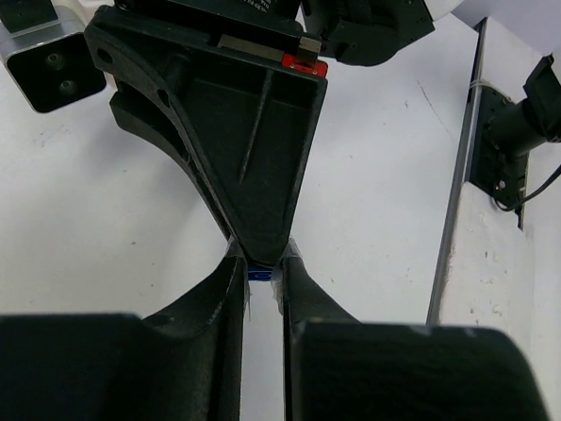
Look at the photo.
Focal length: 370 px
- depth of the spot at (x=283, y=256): 13 centimeters
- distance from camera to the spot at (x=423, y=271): 39 centimeters
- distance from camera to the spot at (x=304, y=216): 36 centimeters
